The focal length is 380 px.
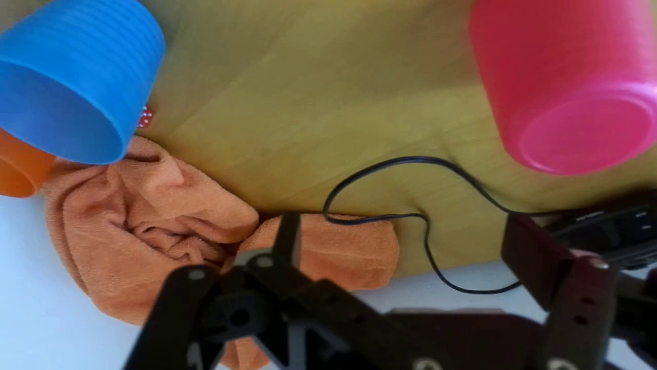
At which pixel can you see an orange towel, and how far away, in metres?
(128, 253), 0.361 metres

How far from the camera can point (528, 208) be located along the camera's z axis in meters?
0.335

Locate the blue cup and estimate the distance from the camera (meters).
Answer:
(105, 63), 0.189 meters

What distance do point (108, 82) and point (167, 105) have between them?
114mm

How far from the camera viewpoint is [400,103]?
0.850ft

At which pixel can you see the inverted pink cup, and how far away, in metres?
(570, 82), 0.132 metres

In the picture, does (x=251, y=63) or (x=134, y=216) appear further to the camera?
(x=134, y=216)

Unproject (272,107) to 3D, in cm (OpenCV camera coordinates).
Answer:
(-4.4, -5.9, 28.3)

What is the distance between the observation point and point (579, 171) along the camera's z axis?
0.529ft

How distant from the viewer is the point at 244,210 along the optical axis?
1.301 feet

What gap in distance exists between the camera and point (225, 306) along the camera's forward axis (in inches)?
4.32

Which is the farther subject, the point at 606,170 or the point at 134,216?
the point at 134,216

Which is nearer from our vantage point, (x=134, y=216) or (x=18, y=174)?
(x=18, y=174)

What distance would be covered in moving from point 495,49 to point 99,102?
0.186 m

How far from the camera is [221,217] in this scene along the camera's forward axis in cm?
39.2

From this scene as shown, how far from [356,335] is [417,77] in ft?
0.642

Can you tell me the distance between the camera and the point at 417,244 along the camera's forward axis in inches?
16.80

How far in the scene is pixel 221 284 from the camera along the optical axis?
0.111 meters

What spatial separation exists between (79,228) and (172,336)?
12.97 inches

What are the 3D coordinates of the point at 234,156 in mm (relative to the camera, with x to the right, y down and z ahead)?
(-88, -27, 342)
